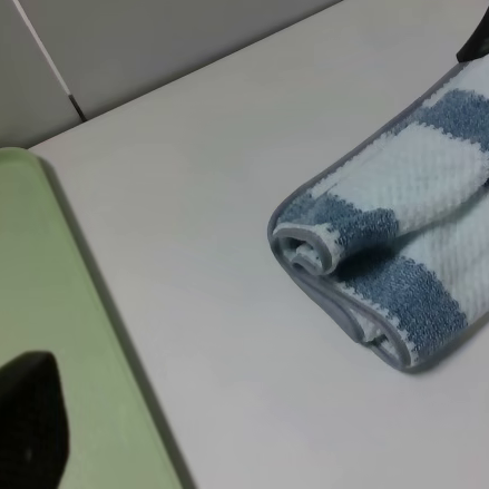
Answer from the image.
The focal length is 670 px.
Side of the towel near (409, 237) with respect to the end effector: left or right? Right
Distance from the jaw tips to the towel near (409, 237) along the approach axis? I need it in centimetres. Around 31.0 centimetres
